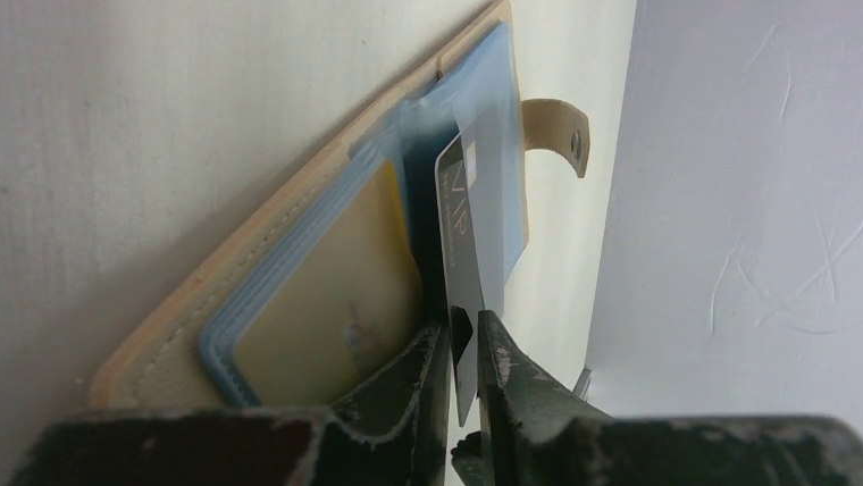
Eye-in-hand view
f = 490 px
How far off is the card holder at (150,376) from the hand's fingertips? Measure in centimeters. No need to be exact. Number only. 9
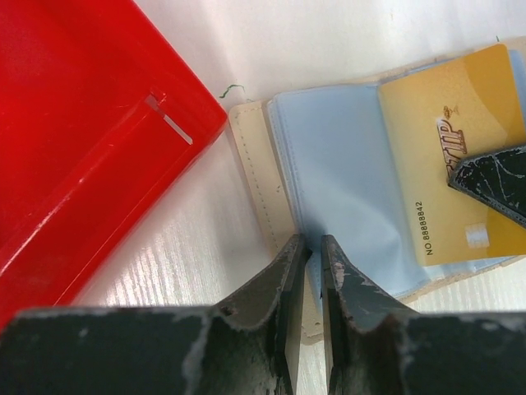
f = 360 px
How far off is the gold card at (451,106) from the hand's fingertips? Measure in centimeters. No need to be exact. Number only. 9
